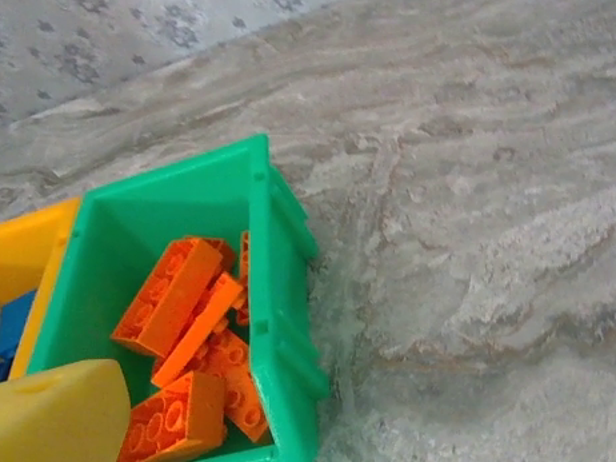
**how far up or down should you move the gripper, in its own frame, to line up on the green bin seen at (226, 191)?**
The gripper should go 64 millimetres down.

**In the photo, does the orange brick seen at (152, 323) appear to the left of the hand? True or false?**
true

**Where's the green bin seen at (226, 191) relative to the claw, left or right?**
Pretty sure it's left.

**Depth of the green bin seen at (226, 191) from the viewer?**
It's about 310 millimetres away.

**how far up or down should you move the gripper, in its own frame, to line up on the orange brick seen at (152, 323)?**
Move 109 millimetres down.

